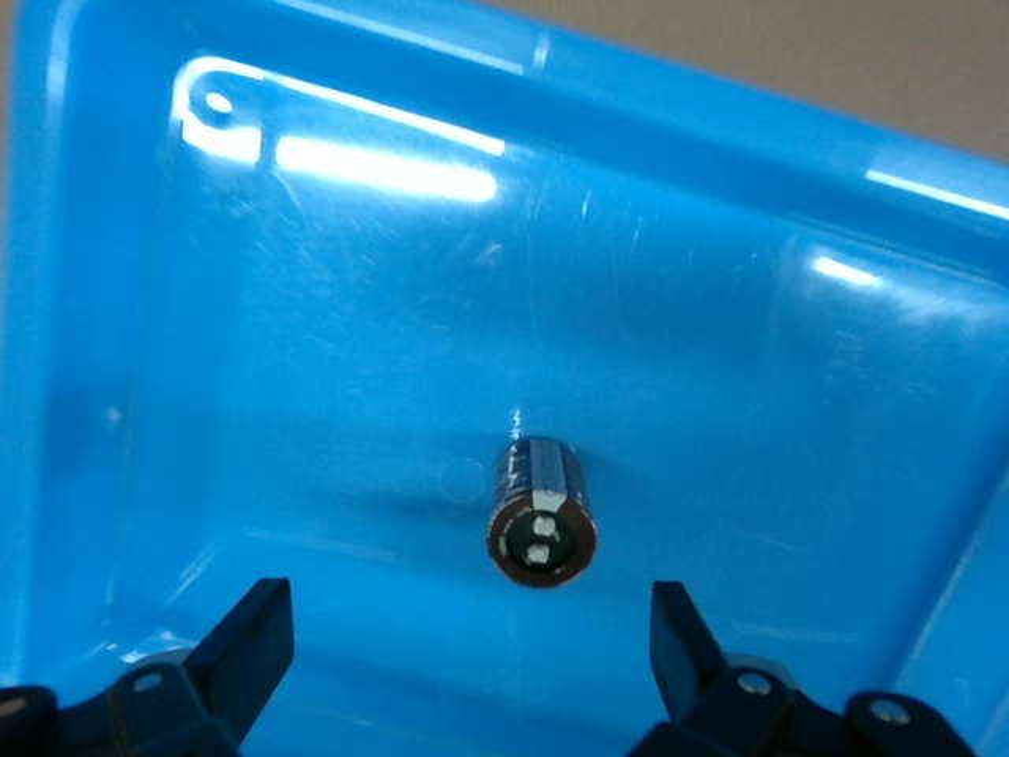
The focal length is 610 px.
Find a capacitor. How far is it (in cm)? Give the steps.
Pixel: (541, 536)
Edge pixels: (494, 507), (591, 519)
Apparent span = sqrt((591 - 494)^2 + (519 - 507)^2) = 98 px
Real span ≈ 2.7 cm
Depth = focal length * real span / apparent span = 610 * 2.7 / 98 = 16.8 cm
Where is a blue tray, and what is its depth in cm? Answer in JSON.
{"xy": [335, 245], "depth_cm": 18.8}
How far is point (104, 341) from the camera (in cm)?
18.5
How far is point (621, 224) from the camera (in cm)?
18.4
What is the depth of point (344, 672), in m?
0.228
